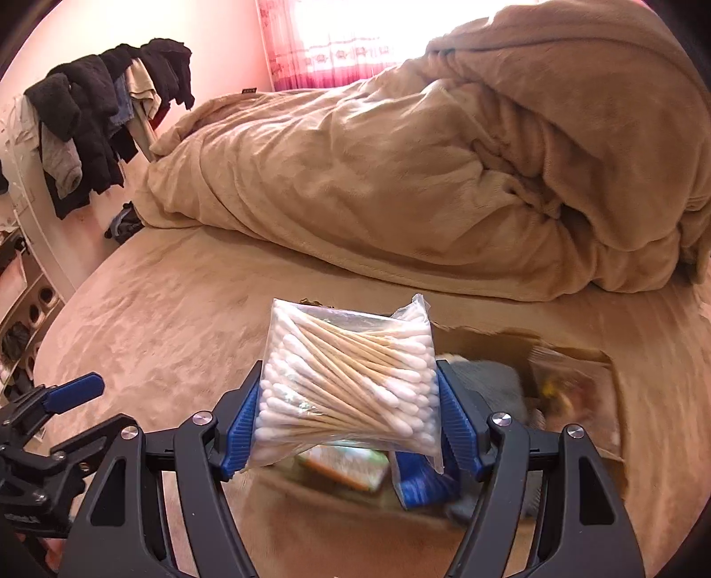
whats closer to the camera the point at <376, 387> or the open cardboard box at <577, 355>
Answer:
The point at <376, 387>
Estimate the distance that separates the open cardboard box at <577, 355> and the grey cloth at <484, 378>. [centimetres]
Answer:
9.2 centimetres
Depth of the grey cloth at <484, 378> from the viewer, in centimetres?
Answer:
13.5 centimetres
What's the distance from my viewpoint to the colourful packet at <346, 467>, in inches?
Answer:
5.1 inches
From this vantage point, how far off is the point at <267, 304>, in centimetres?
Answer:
30.5 centimetres
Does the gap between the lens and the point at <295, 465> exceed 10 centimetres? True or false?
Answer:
True
